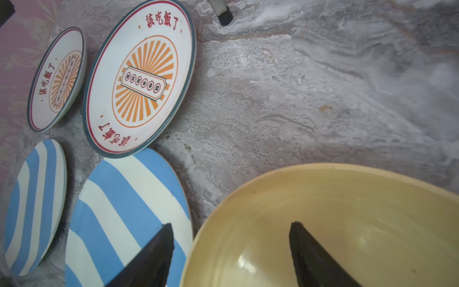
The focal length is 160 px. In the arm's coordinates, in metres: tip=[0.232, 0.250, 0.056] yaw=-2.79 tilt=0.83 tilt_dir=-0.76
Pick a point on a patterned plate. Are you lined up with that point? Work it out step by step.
Patterned plate: at (131, 198)
Going straight down, the gripper lands at: (250, 219)
Offset right in the picture: about -0.144 m
Offset up in the picture: about 0.010 m
Picture right, in the arm's axes = (cos(yaw), sin(yaw)) = (cos(-2.79), sin(-2.79)) = (-0.939, -0.344)
Picture up, in the arm's axes = (-sin(yaw), cos(yaw)) = (0.344, -0.939)
Move = offset right * picture right + offset up * picture up = -0.144 * (-0.939, -0.344) + 0.010 * (0.344, -0.939) = (0.139, 0.040) m
Target = tip + move = (0.232, 0.250) + (0.139, 0.040) = (0.371, 0.290) m
Length of the move = sqrt(0.139^2 + 0.040^2) = 0.145 m
Lined up (within 0.02 m)? 0.145 >= 0.02, so no
